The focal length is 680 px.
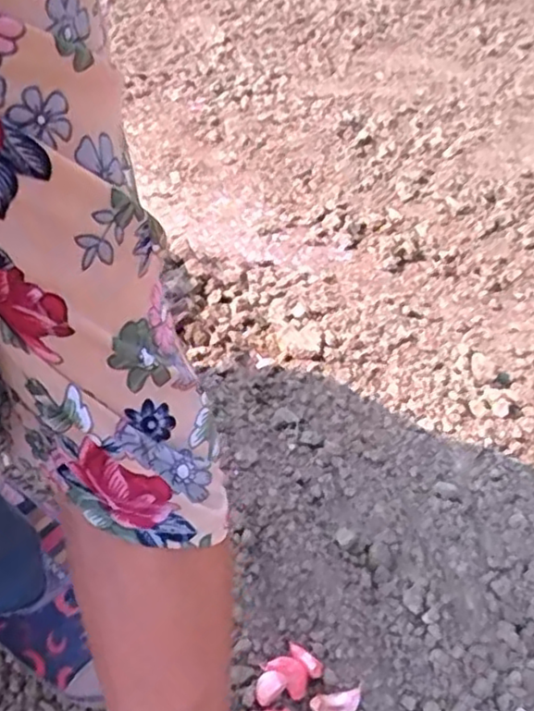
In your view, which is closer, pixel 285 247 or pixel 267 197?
pixel 285 247

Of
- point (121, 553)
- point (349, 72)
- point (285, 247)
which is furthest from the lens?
point (349, 72)

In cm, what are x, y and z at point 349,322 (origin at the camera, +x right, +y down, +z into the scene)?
(8.9, -3.6, 73.9)

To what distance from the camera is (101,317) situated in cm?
21.5

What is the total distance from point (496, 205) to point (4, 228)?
853 mm

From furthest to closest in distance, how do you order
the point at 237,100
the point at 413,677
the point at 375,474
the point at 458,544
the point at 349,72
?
the point at 349,72, the point at 237,100, the point at 375,474, the point at 458,544, the point at 413,677

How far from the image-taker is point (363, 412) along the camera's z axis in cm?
62.2

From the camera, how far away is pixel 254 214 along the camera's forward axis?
41.08 inches

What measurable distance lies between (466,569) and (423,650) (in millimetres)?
72

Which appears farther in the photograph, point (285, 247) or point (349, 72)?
point (349, 72)

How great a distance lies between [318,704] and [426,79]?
1140mm

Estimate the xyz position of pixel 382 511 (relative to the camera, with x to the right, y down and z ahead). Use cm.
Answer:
(9.1, 12.4, 54.0)

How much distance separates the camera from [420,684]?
17.43 inches

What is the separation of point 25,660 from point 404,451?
33.6 cm

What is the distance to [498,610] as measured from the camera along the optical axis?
476 millimetres

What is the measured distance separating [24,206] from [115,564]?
149mm

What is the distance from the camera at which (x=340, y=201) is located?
101.1 cm

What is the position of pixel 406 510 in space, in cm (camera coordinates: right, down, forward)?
(11.1, 12.3, 54.2)

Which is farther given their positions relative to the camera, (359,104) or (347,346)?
(359,104)

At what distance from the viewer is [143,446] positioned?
24.9 cm

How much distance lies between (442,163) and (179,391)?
2.829 feet

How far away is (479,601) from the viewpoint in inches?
18.93

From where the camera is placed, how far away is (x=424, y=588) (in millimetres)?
492
